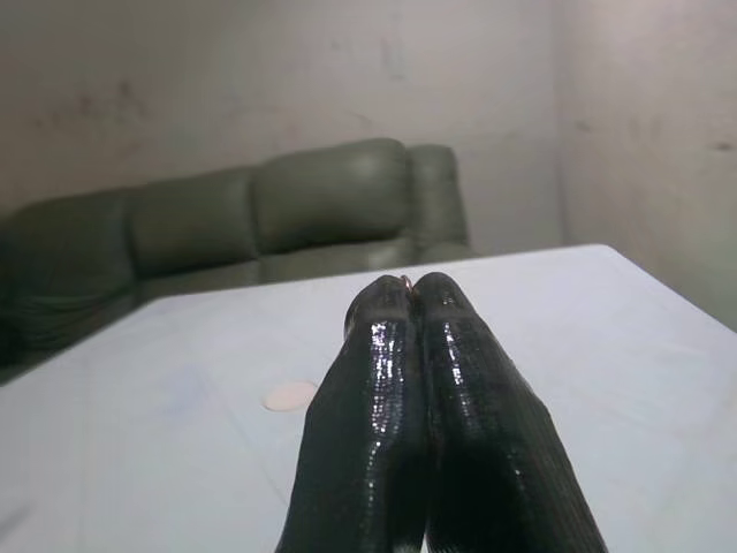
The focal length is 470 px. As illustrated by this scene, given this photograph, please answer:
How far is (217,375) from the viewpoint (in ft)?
1.598

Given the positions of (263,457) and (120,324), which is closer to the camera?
(263,457)

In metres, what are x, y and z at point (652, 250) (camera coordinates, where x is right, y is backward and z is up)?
(0.563, -0.933, 0.041)

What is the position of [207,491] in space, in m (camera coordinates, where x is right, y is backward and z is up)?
(-0.107, -0.311, -0.146)

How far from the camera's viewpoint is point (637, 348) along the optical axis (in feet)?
1.359

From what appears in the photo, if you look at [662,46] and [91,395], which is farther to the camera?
[662,46]

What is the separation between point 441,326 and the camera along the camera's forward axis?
0.074m

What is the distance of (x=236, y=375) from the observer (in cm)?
47.9

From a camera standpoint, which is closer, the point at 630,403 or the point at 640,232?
the point at 630,403

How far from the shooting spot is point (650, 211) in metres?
0.927

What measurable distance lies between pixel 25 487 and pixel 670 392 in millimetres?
479

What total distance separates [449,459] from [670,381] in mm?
374

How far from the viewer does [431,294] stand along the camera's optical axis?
8.8 cm

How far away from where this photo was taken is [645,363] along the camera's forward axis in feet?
1.276

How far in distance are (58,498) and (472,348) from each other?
0.378m

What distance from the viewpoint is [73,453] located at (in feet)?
1.251

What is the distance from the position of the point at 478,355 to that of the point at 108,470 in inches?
14.89

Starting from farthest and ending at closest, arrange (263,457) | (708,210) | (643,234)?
(643,234), (708,210), (263,457)

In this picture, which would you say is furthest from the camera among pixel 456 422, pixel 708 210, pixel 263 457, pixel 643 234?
pixel 643 234

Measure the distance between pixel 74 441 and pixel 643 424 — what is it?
44.5cm

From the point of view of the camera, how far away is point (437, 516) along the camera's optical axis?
6.4cm

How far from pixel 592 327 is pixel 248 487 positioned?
352mm

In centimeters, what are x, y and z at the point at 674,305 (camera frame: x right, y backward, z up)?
(31.8, -48.8, -3.6)
